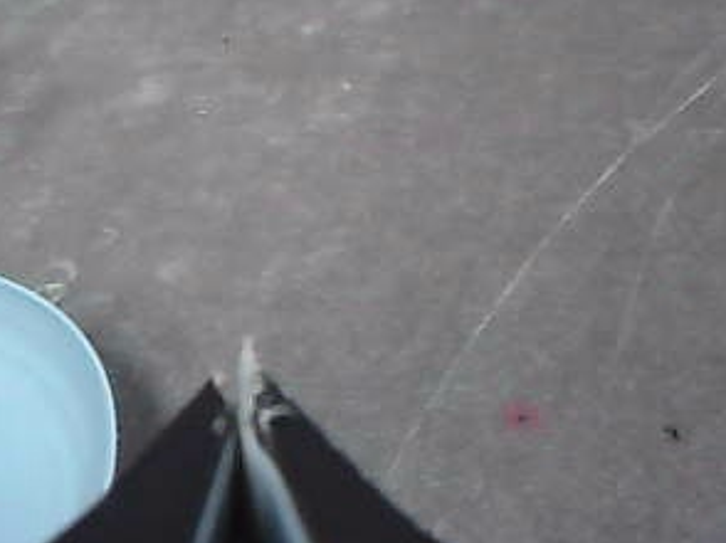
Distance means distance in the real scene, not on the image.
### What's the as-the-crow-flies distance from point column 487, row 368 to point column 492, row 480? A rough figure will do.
4 cm

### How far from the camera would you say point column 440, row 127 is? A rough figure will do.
43 cm

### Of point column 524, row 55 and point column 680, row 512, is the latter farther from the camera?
nope

